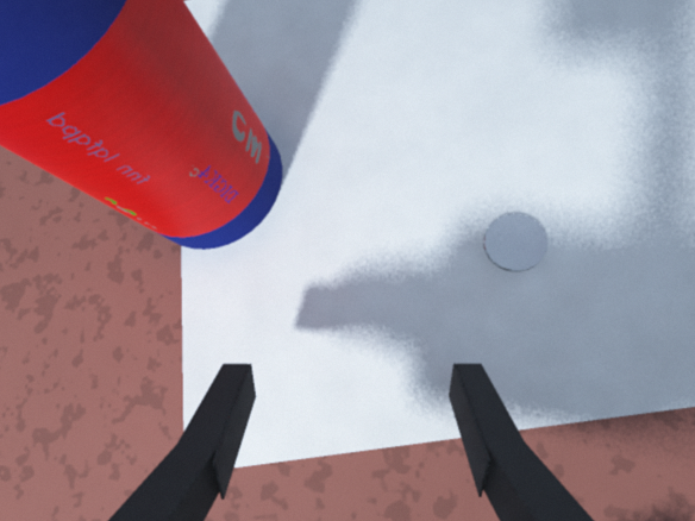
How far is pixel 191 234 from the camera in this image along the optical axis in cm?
15.8

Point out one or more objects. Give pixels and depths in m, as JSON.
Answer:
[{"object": "bottle", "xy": [105, 90], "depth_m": 0.096}, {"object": "coin", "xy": [515, 243], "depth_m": 0.144}]

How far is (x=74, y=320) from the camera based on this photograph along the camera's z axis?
17.7 cm

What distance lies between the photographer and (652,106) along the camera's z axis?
0.152 metres

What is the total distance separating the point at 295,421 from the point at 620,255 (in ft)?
0.436

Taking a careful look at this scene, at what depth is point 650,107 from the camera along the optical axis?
0.499 feet

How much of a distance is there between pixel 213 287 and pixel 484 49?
6.19 inches

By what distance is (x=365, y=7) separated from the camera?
0.647ft

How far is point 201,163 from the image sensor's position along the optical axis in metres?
0.129

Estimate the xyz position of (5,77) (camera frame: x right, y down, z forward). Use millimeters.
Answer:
(-68, -36, 84)

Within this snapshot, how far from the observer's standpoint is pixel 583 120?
0.156m

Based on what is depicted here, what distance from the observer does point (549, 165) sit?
153mm

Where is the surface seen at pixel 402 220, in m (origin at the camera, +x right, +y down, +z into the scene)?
(0.023, -0.016, 0.159)

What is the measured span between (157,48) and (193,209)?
0.054 metres
